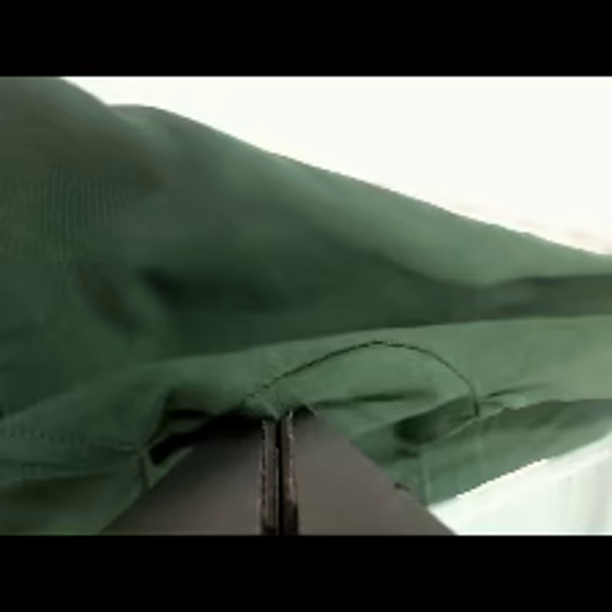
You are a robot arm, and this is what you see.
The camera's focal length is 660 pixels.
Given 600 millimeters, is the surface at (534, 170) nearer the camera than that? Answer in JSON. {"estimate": true}
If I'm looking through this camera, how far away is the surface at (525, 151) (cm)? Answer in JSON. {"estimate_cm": 41.1}
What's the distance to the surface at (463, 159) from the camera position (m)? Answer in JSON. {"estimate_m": 0.363}
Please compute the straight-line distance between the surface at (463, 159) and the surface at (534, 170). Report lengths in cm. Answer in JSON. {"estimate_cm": 8.5}
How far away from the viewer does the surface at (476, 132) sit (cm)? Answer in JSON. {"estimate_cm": 36.8}
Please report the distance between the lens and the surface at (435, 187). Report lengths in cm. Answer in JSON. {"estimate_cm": 34.8}
